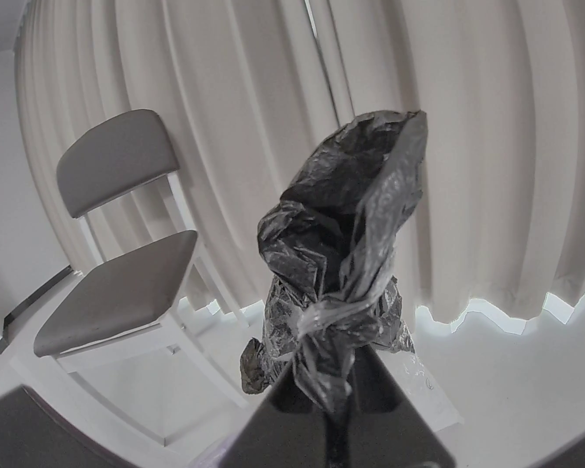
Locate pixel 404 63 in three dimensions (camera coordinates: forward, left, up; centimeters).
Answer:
(32.8, -20.6, 32.9)

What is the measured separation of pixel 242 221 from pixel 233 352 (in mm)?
469

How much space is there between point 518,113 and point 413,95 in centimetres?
22.0

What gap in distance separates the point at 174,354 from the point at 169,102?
0.890 metres

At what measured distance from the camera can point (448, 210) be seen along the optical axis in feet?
1.300

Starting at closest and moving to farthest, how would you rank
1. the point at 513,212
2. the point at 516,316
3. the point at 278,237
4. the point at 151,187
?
1. the point at 278,237
2. the point at 513,212
3. the point at 516,316
4. the point at 151,187

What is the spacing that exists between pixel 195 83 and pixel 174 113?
188mm

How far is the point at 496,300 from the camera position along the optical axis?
0.478m

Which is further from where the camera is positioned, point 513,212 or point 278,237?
point 513,212

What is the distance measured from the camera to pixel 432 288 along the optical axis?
51.9cm

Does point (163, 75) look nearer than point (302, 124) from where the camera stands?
No

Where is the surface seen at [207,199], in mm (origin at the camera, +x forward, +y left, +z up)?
(738, 285, 110)

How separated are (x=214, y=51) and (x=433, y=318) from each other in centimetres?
92.9

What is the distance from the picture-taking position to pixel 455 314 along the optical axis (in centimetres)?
52.2

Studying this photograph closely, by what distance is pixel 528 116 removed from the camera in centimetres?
24.4

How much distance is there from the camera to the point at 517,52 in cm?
19.9

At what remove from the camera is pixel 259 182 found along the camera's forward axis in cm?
60.9

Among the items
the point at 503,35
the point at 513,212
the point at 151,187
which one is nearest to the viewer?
the point at 503,35

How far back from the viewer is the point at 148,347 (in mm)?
354

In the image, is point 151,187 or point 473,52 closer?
point 473,52

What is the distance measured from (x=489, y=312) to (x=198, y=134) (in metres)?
0.962

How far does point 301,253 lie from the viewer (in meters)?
0.071

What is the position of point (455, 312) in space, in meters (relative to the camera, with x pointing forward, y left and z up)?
(0.520, -0.447, -0.235)
